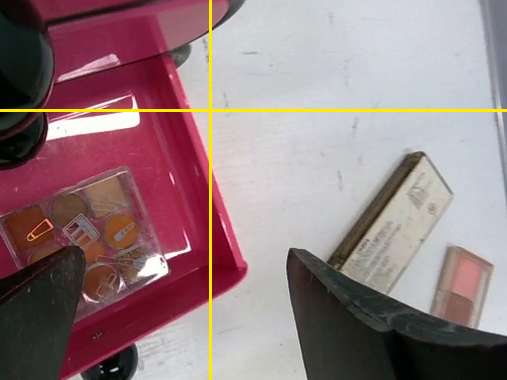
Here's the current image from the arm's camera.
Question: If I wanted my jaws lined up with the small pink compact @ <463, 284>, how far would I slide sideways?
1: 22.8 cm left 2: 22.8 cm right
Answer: 2: 22.8 cm right

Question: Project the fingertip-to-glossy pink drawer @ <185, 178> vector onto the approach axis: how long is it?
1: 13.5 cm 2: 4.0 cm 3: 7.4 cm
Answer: 3: 7.4 cm

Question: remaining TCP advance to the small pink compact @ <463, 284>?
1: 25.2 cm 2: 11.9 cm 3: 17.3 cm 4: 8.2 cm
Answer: 4: 8.2 cm

